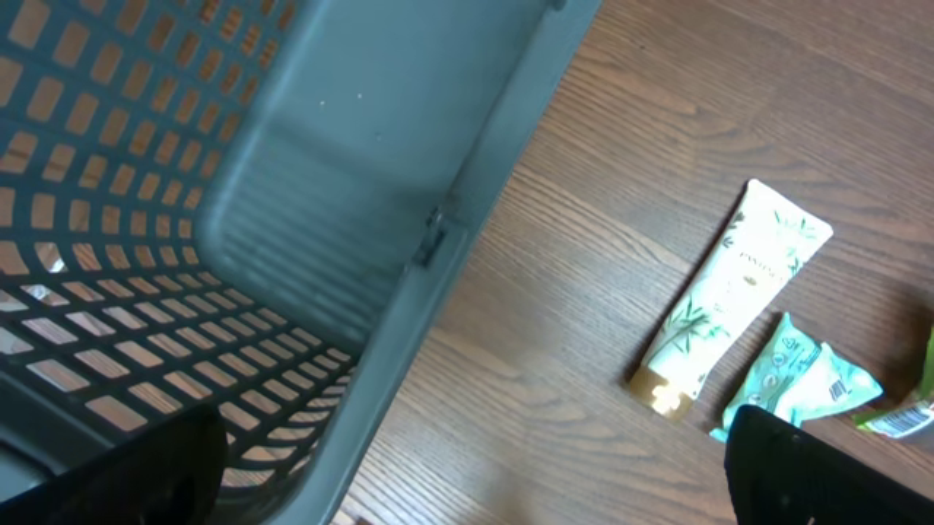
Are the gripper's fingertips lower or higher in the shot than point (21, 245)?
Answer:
In the shot, the gripper's fingertips appear lower than point (21, 245).
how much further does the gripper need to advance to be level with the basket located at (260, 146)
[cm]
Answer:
Still 37 cm.
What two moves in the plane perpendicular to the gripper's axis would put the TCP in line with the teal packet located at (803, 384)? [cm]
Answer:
The in-plane displacement from the gripper axis to the teal packet located at (803, 384) amounts to 26 cm to the right and 17 cm down.
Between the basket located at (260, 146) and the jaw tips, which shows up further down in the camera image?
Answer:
The jaw tips are further down in the camera image.
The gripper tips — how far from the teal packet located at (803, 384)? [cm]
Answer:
Close to 37 cm.
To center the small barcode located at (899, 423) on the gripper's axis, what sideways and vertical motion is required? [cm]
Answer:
It's 32 cm to the right and 19 cm down.
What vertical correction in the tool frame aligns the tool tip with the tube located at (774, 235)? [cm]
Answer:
In gripper coordinates, the vertical correction needed to align with the tube located at (774, 235) is 8 cm down.
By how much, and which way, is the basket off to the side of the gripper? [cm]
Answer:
19 cm to the left, approximately.
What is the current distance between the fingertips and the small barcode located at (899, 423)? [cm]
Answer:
My estimate: 42 cm.
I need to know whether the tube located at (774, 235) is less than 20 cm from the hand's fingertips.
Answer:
No
